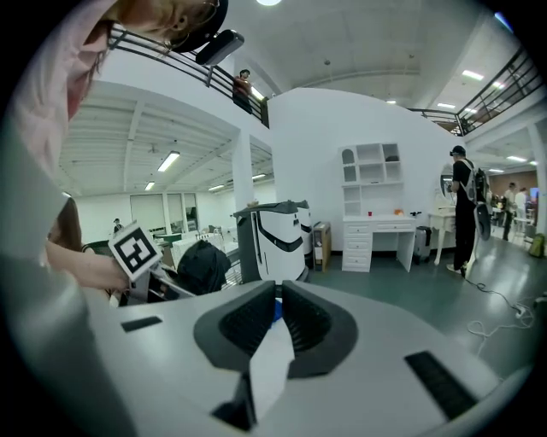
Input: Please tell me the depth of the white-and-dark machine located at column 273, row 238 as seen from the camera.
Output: Somewhere near 1.199 meters.
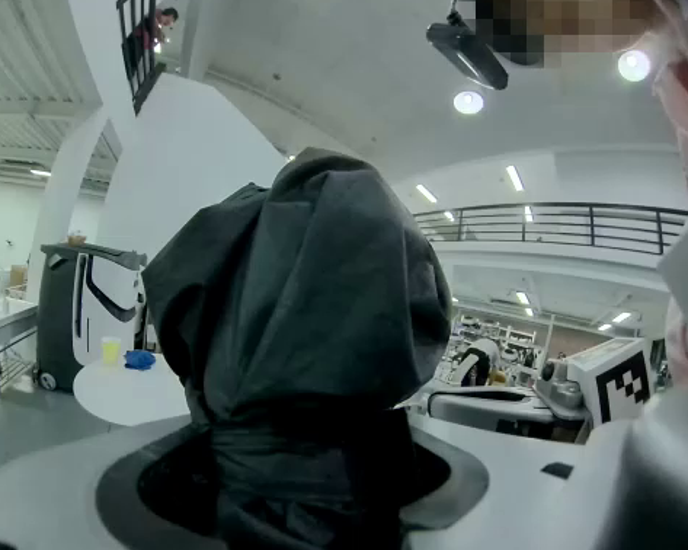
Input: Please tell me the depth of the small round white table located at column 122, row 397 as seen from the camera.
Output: Somewhere near 0.333 meters.
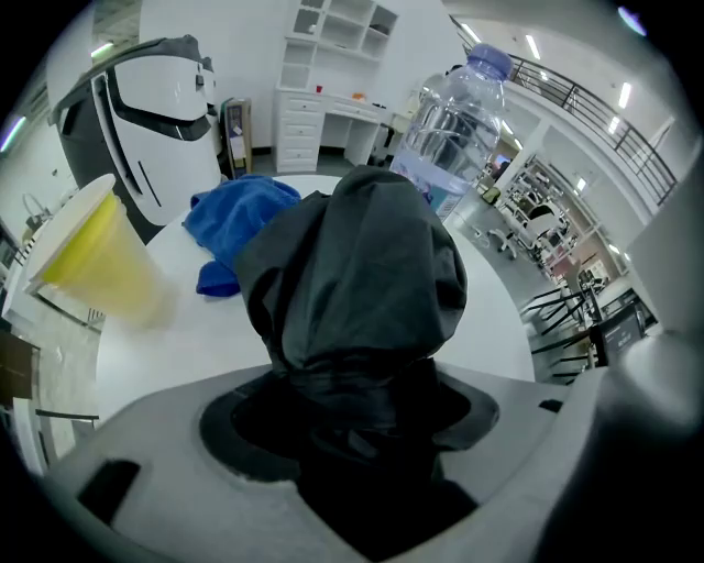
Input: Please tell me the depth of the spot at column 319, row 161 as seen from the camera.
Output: Somewhere near 1.661 meters.
